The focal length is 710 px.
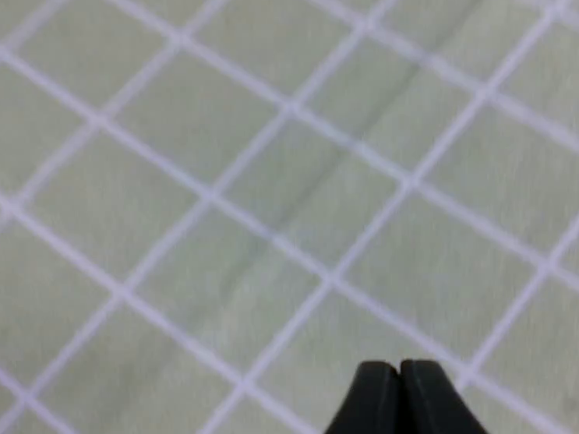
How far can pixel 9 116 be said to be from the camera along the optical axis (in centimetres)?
24.8

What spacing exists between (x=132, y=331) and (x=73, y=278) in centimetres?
2.6

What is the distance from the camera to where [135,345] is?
0.21m

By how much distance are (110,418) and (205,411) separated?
2.7 centimetres

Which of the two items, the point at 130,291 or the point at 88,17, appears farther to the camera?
the point at 88,17

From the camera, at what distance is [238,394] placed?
19.9cm

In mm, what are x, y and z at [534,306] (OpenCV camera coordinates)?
(69, 25, 194)

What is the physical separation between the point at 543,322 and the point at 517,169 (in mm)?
48

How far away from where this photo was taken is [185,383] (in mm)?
203

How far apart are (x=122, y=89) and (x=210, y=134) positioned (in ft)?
0.12

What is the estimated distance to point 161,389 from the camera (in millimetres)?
204

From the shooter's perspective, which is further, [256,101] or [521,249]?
[256,101]

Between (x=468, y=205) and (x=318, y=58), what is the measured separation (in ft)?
0.23

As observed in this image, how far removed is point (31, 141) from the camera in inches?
9.57

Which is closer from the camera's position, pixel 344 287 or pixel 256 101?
pixel 344 287

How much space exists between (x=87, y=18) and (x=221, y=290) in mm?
114

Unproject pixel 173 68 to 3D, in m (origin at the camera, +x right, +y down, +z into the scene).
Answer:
(-0.038, -0.049, 0.244)

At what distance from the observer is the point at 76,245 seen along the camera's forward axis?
0.741ft

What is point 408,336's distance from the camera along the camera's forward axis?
0.651ft

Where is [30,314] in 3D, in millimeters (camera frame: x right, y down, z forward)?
(-76, 29, 221)

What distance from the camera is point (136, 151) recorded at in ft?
0.77
